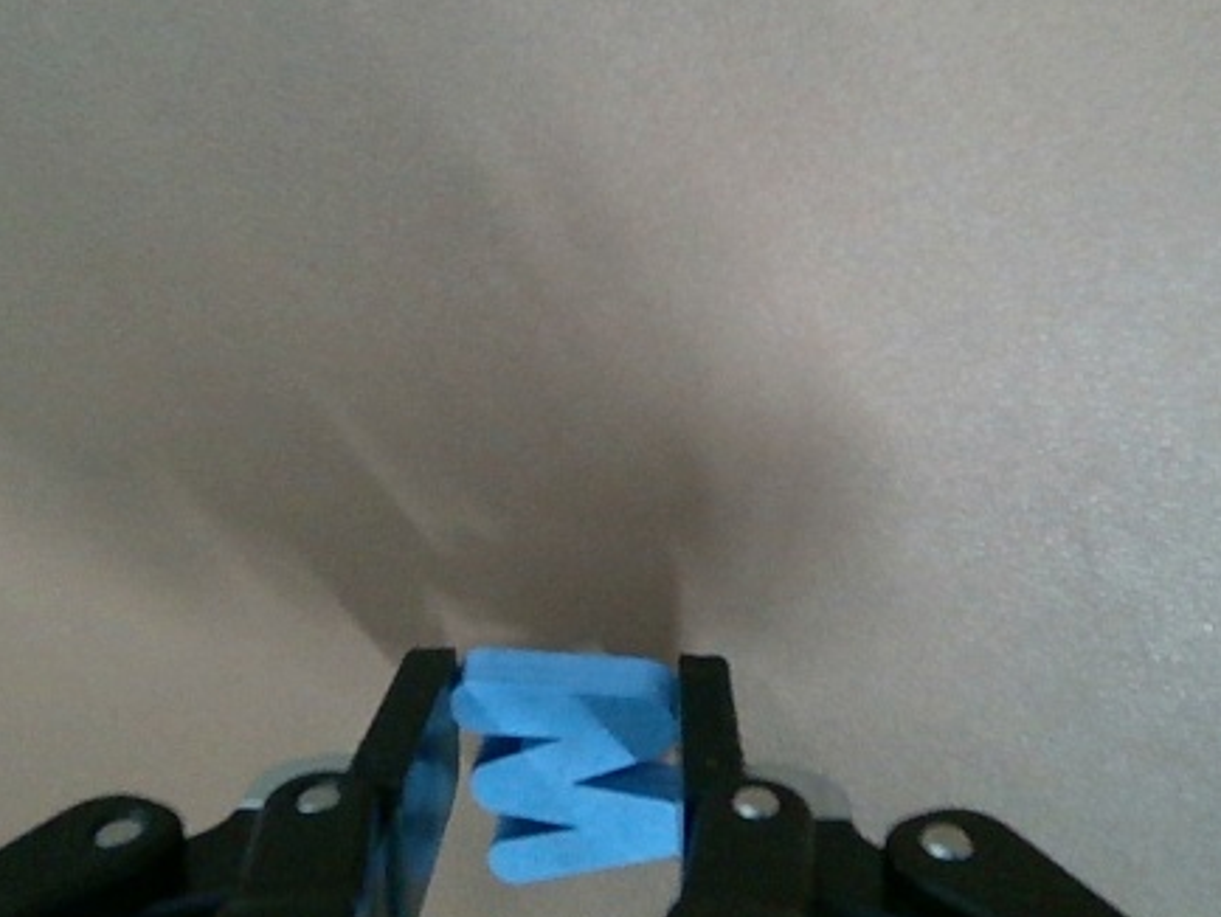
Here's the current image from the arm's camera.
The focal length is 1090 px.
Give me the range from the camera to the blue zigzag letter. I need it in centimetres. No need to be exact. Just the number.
16
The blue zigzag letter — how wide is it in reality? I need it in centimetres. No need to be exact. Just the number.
3
